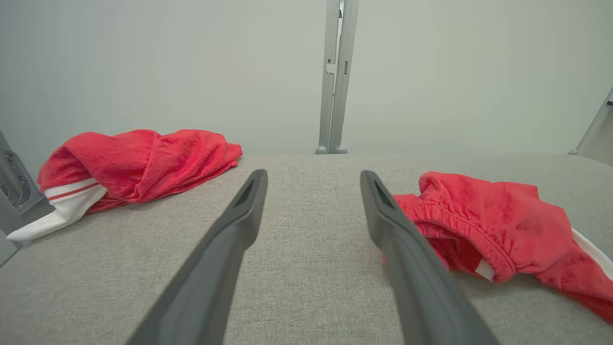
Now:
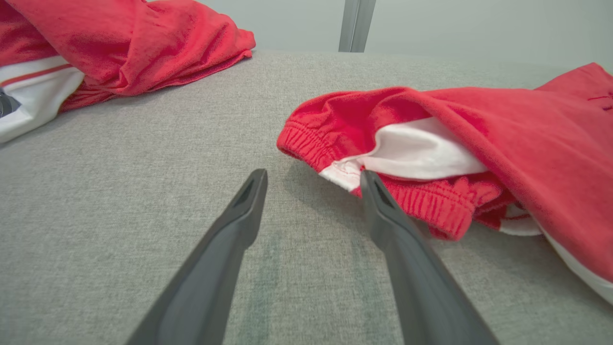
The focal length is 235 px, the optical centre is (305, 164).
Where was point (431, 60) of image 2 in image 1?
[378, 162]
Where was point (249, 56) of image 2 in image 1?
[235, 165]
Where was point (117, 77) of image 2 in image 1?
[132, 191]
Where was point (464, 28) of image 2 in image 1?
[421, 124]
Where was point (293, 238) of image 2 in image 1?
[242, 320]
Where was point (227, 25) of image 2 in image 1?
[219, 145]
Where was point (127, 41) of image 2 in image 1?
[143, 167]
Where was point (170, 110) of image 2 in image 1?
[168, 214]
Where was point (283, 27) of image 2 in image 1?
[272, 128]
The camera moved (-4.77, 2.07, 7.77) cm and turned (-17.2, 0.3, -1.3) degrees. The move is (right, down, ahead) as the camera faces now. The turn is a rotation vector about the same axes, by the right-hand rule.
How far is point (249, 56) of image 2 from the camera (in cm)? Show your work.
Match in image 1: (235, 165)
Lens distortion: small
With the camera's turn undone = (235, 165) rotated by (17.2, -0.3, 1.3) degrees = (231, 91)
Disparity in y = 91 - 56 = 35 px
Pixels from centre = 91 - 164 = -73 px
Depth = (focal length * move down - pixels from centre * move ahead) / disparity = (235 * 2.07 - (-73) * 7.77) / 35 = (486.45 - (-567.21)) / 35 = 1053.66 / 35 = 30.1 cm
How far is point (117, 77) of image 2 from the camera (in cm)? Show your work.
Match in image 1: (132, 191)
Lens distortion: too large to triangulate
Depth by eye ≈ 20.8 cm
